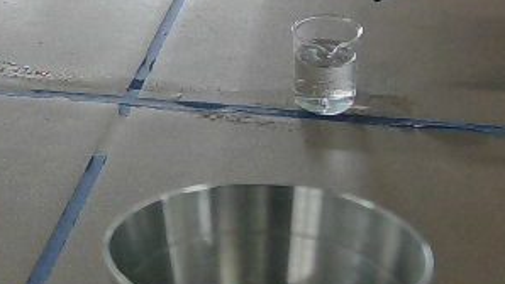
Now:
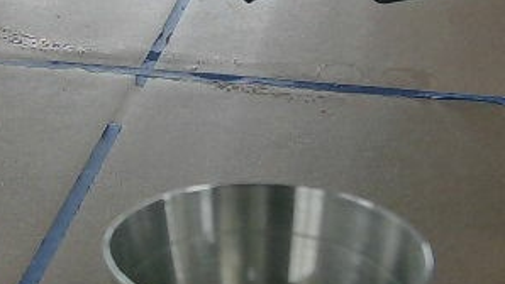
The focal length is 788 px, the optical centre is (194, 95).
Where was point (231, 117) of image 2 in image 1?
[216, 147]
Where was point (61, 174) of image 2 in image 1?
[46, 209]
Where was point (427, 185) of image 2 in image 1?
[412, 216]
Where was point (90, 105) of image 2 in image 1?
[74, 136]
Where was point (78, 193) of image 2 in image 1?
[64, 228]
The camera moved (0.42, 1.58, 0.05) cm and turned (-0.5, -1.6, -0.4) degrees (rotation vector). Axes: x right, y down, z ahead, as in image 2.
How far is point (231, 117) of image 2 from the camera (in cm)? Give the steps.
Match in image 1: (216, 147)
Lens distortion: small
With the camera's turn undone = (216, 147) rotated by (0.5, 1.6, 0.4) degrees = (238, 140)
Disparity in y = 140 - 117 = 23 px
Pixels from centre = 140 - 95 = 45 px
Depth = (focal length · move down - pixels from centre · move ahead) / disparity = (788 · 1.58 - 45 · 0.05) / 23 = (1245.04 - 2.25) / 23 = 1242.79 / 23 = 54.0 cm
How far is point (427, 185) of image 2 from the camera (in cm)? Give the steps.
Match in image 1: (412, 216)
Lens distortion: small
With the camera's turn undone = (412, 216) rotated by (0.5, 1.6, 0.4) degrees = (435, 212)
Disparity in y = 212 - 185 = 27 px
Pixels from centre = 212 - 95 = 117 px
Depth = (focal length · move down - pixels from centre · move ahead) / disparity = (788 · 1.58 - 117 · 0.05) / 27 = (1245.04 - 5.85) / 27 = 1239.19 / 27 = 45.9 cm
